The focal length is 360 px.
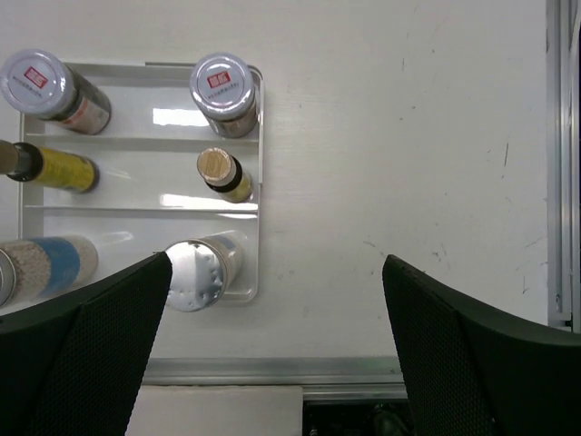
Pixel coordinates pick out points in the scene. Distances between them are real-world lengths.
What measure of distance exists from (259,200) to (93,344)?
330 mm

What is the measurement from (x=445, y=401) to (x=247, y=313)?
1.199 ft

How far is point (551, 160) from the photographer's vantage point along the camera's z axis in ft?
1.498

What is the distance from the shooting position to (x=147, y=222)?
429 mm

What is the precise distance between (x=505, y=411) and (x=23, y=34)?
58.0 centimetres

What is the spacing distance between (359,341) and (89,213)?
0.365 meters

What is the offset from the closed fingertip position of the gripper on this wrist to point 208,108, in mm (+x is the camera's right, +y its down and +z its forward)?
(-72, -126, 189)

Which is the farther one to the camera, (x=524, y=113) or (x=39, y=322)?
(x=524, y=113)

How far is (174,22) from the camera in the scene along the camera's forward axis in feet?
1.429

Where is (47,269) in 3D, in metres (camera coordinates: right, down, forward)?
(-0.229, 0.043, 0.331)

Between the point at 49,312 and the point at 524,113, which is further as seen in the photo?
the point at 524,113

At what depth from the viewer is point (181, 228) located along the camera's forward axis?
0.431 meters

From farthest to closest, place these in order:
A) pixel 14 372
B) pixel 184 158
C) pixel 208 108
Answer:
pixel 184 158 → pixel 208 108 → pixel 14 372

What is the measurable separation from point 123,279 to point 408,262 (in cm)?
38.9

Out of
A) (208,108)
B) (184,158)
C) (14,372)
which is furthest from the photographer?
(184,158)

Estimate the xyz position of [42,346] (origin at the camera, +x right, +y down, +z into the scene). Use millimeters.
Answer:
(-52, 26, 74)

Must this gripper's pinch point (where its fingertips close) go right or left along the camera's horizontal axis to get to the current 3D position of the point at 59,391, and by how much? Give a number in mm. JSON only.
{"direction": "left", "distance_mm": 46}

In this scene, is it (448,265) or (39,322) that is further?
(448,265)

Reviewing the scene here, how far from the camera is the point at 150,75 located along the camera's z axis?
413 millimetres

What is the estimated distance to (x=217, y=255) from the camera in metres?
0.287

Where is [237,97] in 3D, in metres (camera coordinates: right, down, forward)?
(-0.051, -0.120, 0.339)

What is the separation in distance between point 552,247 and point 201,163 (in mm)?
454

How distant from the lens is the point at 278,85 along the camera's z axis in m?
0.439

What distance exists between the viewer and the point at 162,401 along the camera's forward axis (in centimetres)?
42.9

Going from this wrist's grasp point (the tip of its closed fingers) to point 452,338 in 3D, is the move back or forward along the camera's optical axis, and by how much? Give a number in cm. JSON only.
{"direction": "back", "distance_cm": 6.4}

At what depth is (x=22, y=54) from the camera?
0.328 m

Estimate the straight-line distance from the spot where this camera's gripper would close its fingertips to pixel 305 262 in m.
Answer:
0.293
